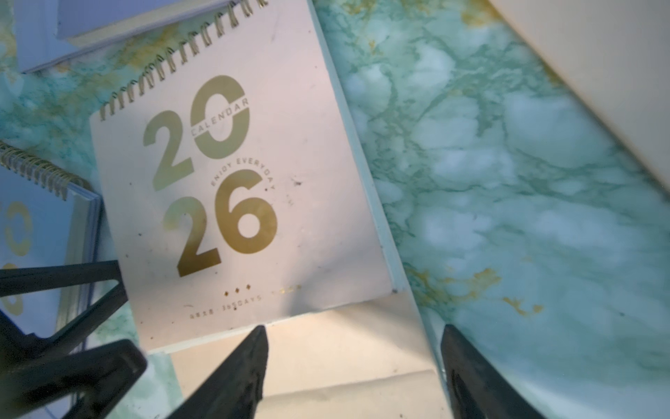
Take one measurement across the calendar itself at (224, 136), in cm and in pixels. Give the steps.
True size ≈ 13.7 cm
Opposite edges: (196, 33), (275, 319)
Size in the image = √((275 − 196)² + (319 − 33)²) = 297 px
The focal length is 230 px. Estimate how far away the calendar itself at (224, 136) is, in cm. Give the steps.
Distance = focal length × true size ÷ size in the image = 230 × 13.7 ÷ 297 = 10.6 cm
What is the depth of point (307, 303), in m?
0.101
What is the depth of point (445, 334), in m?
0.091
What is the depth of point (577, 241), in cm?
8.8
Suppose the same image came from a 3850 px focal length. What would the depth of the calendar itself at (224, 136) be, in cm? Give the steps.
Distance = focal length × true size ÷ size in the image = 3850 × 13.7 ÷ 297 = 177.6 cm
